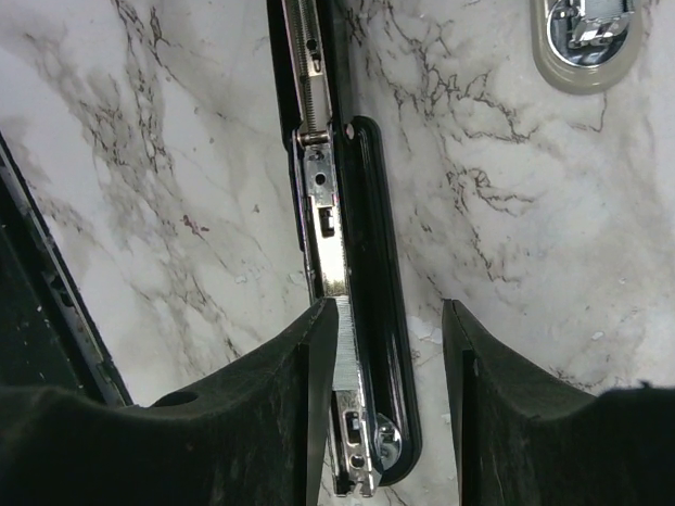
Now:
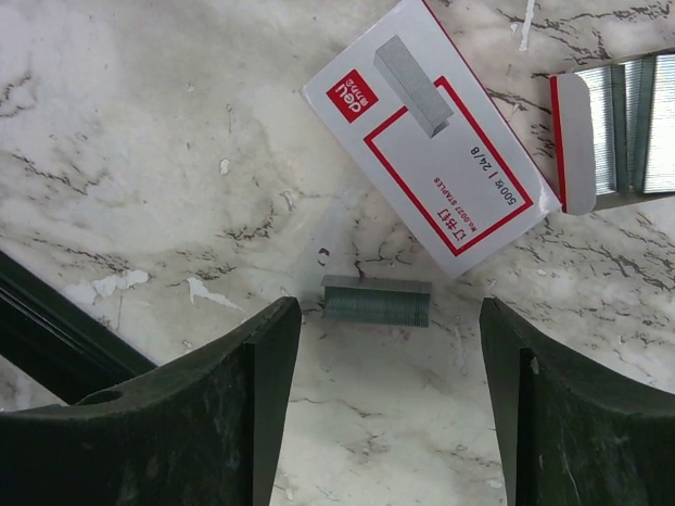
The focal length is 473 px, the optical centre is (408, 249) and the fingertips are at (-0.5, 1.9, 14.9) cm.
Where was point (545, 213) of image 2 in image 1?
out of view
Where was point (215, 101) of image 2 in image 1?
[630, 299]
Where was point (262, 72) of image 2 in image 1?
[674, 307]
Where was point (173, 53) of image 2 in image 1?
[632, 258]
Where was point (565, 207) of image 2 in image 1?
out of view
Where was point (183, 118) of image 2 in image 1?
[600, 292]
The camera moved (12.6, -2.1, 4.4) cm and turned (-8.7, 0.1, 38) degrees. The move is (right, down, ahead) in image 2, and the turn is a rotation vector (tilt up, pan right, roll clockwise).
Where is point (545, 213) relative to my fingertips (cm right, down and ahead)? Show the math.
In image 1: out of view, so can't triangulate
Depth by eye ≈ 13.2 cm
Right of the camera = (x - centre x) · depth / focal length = (545 - 408) · 13.2 / 473 = 3.8 cm
Down from the camera = (y - centre y) · depth / focal length = (213 - 249) · 13.2 / 473 = -1.0 cm
Offset = (right, down, depth) - fingertips = (3.8, -1.0, 13.2) - (-0.5, 1.9, 14.9) = (4.3, -2.9, -1.7) cm
Is that point where the fingertips would close? no
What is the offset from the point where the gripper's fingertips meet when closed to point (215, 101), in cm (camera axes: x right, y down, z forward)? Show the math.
In image 1: (630, 299)
Lens distortion: small
Without the rotation = (630, 299) rotated by (8.7, -0.1, -38) degrees = (593, 83)
Parallax in x = 593 - 215 = 378 px
Pixels from centre = 593 - 408 = 185 px
Depth = (focal length · move right - pixels from centre · move ahead) / parallax = (473 · 12.6 - 185 · 4.4) / 378 = (5959.8 - 814) / 378 = 5145.8 / 378 = 13.6 cm
Right of the camera = (x - centre x) · depth / focal length = (215 - 408) · 13.6 / 473 = -5.5 cm
Down from the camera = (y - centre y) · depth / focal length = (101 - 249) · 13.6 / 473 = -4.3 cm
Offset = (right, down, depth) - fingertips = (-5.5, -4.3, 13.6) - (-0.5, 1.9, 14.9) = (-5.0, -6.2, -1.3) cm
Is that point where the fingertips would close? no
